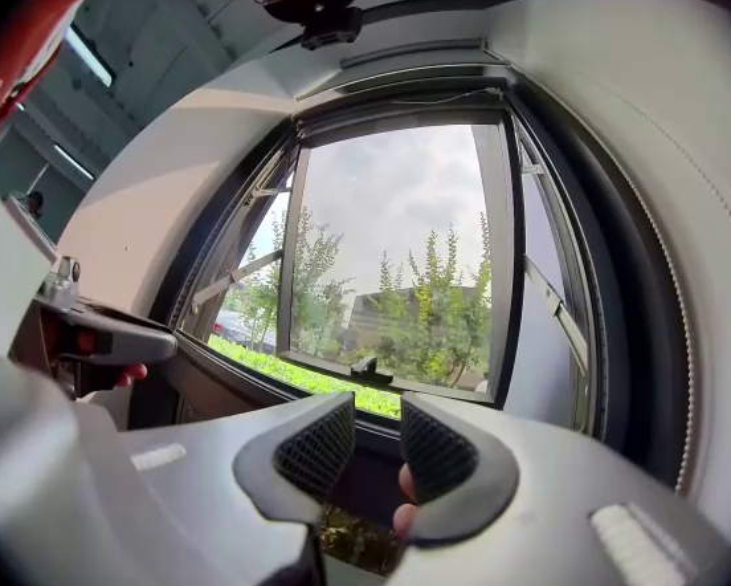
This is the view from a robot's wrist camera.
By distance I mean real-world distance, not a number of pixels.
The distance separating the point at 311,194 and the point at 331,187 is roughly 3.1 in.
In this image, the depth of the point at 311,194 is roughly 25.3 in.
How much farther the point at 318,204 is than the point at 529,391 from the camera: 10.3 in.
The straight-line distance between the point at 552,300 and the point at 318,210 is 26.0 in.
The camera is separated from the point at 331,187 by 24.2 in.
